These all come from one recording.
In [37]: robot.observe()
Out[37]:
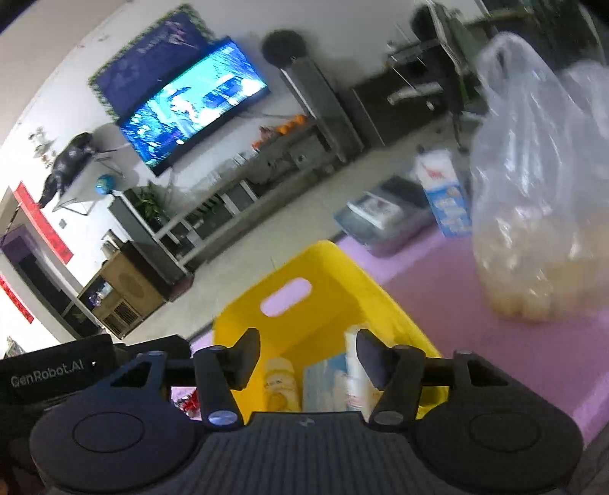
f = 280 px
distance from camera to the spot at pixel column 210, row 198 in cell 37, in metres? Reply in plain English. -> Roughly 2.29 m.
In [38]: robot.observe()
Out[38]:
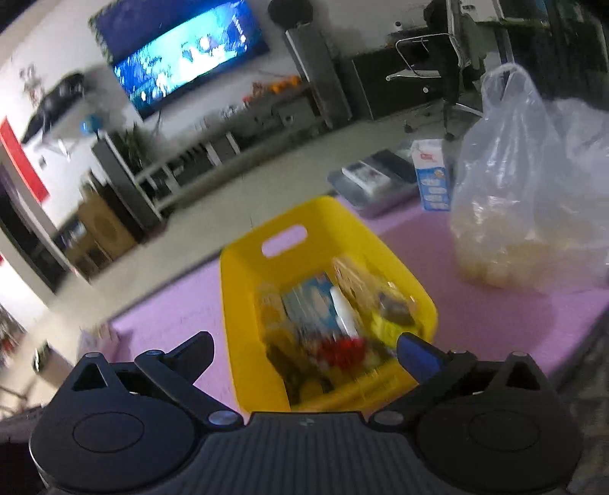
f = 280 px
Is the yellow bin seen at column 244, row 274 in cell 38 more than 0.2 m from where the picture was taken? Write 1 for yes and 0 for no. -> 1
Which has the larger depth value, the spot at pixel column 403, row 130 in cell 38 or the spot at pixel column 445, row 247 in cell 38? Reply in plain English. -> The spot at pixel column 403, row 130 in cell 38, I'd say.
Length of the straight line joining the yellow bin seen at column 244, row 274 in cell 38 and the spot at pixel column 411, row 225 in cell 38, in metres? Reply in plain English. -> The distance is about 0.29 m.
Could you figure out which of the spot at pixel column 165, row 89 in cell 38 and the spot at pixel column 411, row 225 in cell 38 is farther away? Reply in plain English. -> My answer is the spot at pixel column 165, row 89 in cell 38.
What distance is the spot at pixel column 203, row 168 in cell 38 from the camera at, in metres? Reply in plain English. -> Maybe 2.20 m.
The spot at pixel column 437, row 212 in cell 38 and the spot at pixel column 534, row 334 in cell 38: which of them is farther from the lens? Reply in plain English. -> The spot at pixel column 437, row 212 in cell 38 is deeper.
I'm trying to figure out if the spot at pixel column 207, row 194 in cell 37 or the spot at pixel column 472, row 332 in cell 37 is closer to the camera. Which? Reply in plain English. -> The spot at pixel column 472, row 332 in cell 37 is closer.
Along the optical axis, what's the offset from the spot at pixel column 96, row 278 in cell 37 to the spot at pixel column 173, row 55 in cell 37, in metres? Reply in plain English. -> Just about -0.38 m.
